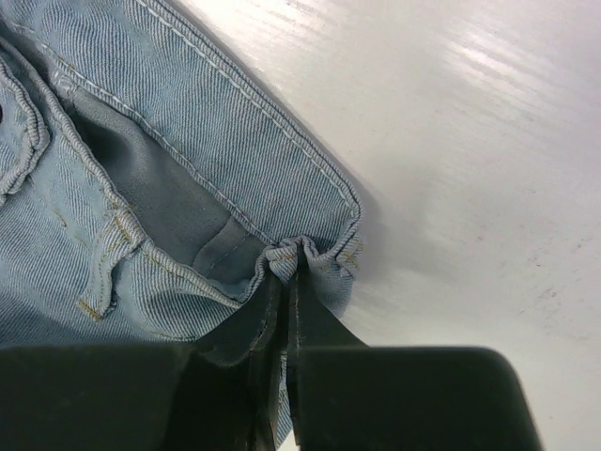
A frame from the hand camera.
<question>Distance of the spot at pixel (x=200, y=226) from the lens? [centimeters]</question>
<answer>~14.7 cm</answer>
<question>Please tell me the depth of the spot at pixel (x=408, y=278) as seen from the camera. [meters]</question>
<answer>~0.153 m</answer>
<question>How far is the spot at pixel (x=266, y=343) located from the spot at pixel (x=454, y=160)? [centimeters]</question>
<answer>~9.2 cm</answer>
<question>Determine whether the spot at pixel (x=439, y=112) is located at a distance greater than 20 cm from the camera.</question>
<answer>no</answer>
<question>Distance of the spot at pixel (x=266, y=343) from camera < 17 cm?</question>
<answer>yes</answer>
